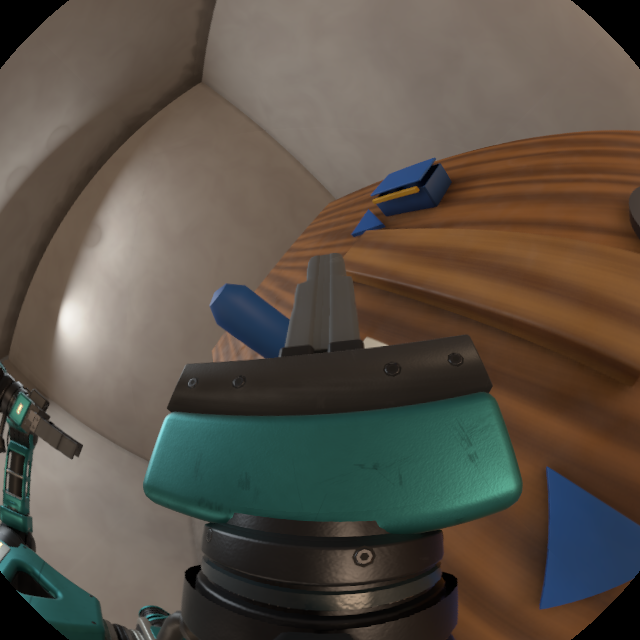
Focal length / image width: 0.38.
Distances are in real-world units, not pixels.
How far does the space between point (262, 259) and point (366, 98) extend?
5.048 feet

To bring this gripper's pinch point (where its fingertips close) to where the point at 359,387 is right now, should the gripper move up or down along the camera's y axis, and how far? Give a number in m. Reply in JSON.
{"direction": "down", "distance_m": 0.045}

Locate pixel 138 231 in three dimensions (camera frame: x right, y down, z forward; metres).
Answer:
(-1.497, -0.730, 1.543)

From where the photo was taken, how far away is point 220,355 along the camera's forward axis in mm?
751

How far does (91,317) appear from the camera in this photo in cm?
145.7

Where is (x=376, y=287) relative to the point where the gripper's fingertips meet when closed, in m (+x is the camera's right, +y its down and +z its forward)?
(0.076, -0.018, 0.196)

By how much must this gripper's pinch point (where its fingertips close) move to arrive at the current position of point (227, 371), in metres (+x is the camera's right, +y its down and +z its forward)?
(-0.035, 0.045, -0.079)

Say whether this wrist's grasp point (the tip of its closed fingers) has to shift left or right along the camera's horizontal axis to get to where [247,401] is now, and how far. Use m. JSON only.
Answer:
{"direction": "left", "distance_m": 0.025}

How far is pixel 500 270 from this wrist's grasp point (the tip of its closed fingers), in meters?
0.156

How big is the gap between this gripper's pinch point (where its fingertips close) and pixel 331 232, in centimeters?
57.7

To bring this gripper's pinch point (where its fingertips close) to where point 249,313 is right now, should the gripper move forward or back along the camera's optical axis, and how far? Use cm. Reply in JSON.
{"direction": "forward", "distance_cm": 18.0}

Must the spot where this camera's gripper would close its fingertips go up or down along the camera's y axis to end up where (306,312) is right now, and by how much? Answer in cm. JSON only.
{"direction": "down", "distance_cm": 2.6}

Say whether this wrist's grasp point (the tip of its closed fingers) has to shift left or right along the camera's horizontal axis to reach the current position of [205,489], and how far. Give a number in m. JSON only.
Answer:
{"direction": "left", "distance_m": 0.032}

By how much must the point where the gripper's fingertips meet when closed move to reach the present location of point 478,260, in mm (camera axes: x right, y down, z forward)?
(148, -29, 48)

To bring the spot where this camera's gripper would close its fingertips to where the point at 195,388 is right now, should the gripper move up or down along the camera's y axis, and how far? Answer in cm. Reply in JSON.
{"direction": "down", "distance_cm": 5.0}

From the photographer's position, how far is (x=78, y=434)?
4.322 feet

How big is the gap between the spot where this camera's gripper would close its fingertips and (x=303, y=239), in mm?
775

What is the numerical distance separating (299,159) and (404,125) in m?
1.206

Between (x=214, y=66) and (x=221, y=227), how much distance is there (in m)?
1.579

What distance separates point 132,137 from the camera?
127.5cm
